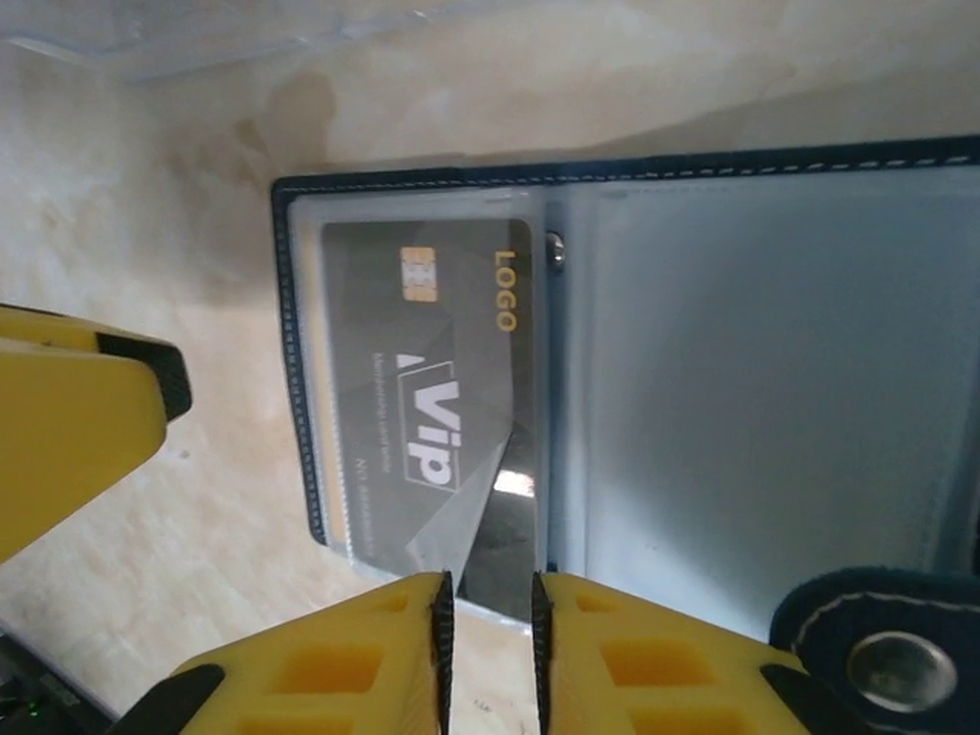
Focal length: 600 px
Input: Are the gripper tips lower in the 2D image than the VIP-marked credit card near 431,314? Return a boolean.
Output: True
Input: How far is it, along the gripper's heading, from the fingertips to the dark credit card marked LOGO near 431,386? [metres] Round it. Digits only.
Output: 0.05
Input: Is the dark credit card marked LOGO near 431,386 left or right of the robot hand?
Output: left
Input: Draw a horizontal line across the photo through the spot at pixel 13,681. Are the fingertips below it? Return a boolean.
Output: False
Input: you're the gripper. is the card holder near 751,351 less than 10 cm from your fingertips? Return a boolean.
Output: True
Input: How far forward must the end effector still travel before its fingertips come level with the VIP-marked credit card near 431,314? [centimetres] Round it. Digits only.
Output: 5
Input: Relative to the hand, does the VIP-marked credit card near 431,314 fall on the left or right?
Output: left
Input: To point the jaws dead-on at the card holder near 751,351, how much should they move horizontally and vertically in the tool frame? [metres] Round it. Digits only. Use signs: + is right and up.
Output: (0.04, 0.03)
